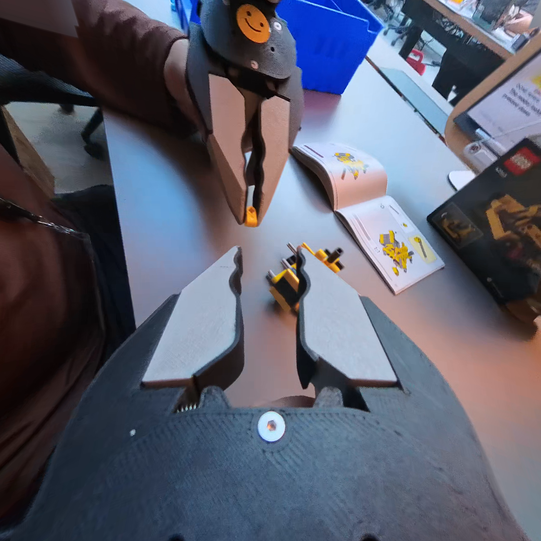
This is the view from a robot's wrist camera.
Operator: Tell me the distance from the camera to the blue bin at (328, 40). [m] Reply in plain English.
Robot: About 0.347 metres.
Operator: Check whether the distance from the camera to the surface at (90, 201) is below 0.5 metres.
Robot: Yes
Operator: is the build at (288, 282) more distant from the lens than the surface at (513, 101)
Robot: No
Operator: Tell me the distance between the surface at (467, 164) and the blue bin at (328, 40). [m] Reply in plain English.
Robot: roughly 0.278 metres
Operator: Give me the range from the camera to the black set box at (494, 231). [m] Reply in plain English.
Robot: Approximately 0.262 metres.
